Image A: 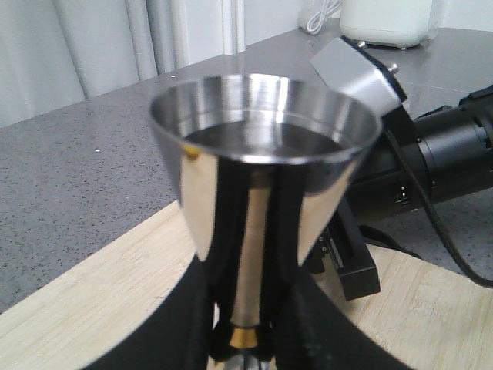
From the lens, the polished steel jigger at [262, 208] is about 2.6 in away.
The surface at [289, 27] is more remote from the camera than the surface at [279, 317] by 38.1 in.
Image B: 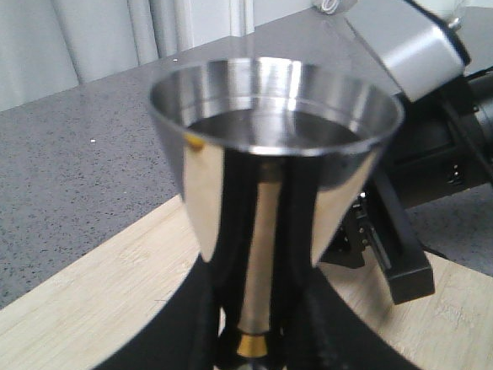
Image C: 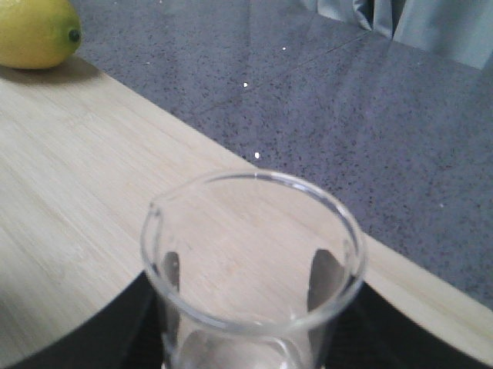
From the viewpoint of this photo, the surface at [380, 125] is 11.8 in away.
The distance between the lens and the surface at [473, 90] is 14.4 in.
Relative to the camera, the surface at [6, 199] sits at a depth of 7.1 in.
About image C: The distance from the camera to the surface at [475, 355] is 5.5 in.
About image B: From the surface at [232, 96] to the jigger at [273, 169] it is 1.8 in.
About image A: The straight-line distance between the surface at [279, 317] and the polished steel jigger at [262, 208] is 1.1 in.
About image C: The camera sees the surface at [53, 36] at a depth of 9.7 in.
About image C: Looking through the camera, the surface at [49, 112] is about 9.4 in away.
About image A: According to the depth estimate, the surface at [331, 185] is 2.7 in from the camera.
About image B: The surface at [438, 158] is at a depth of 8.2 in.
